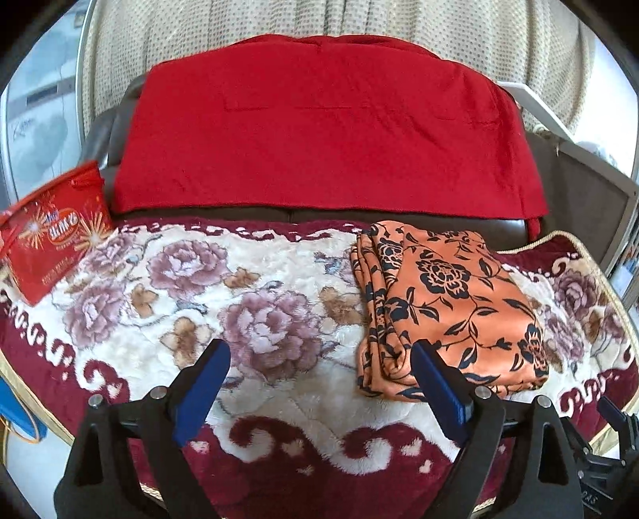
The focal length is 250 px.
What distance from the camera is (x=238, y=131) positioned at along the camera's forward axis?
0.510 m

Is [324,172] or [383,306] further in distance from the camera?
[324,172]

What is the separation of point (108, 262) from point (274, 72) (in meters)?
0.606

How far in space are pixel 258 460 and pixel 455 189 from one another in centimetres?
63.7

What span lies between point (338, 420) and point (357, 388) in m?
0.039

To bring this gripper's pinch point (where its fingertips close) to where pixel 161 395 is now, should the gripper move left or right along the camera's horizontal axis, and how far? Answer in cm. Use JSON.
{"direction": "left", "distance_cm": 5.7}

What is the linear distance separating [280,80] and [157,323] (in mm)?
616

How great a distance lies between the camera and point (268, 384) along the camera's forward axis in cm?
23.3

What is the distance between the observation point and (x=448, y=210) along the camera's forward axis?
0.522 meters

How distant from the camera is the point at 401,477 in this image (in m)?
0.149

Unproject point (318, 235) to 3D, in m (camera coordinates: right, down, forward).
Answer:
(-0.002, -0.067, 0.443)

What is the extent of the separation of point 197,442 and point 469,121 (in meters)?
0.832

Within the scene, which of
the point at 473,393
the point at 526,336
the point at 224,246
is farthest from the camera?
the point at 224,246

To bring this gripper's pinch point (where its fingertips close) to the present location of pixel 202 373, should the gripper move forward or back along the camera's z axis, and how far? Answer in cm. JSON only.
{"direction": "back", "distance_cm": 4.5}

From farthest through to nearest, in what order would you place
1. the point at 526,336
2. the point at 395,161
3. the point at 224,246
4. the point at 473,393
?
1. the point at 395,161
2. the point at 224,246
3. the point at 526,336
4. the point at 473,393

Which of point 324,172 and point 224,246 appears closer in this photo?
point 224,246

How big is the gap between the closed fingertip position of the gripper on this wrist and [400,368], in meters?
0.085

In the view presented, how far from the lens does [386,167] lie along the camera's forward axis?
51.8 cm

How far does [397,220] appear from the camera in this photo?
53.5cm

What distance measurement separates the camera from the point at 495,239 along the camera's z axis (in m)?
0.529

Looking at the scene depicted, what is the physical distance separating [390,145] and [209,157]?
43.7cm

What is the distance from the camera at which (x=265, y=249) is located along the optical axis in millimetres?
417

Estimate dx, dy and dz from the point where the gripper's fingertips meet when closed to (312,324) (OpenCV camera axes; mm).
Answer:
(-9, 26, 160)

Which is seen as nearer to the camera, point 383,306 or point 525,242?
point 383,306

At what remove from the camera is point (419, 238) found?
1.157 ft

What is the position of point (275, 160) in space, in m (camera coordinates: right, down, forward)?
(-0.101, -0.259, 0.522)

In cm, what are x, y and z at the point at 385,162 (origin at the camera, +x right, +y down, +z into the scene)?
(15.4, -25.7, 51.7)
